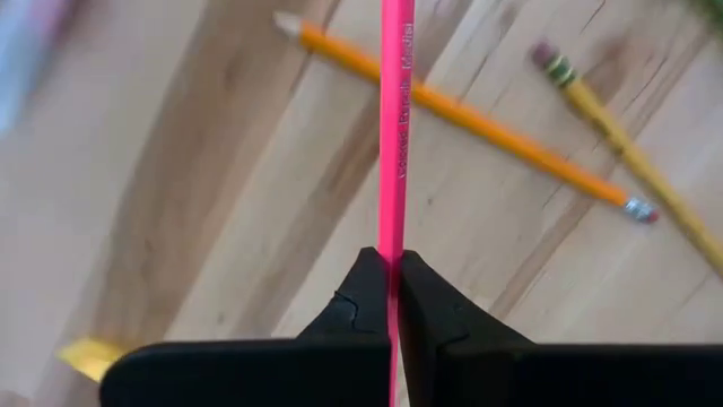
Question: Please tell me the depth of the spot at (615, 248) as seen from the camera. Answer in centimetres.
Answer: 17.6 cm

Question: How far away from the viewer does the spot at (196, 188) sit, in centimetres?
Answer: 15.6 cm

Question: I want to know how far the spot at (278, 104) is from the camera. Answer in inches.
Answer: 5.9 in

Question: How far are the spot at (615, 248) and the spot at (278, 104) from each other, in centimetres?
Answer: 17.0 cm

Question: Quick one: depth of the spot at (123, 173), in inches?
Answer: 6.0 in

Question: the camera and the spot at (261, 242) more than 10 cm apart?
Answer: yes

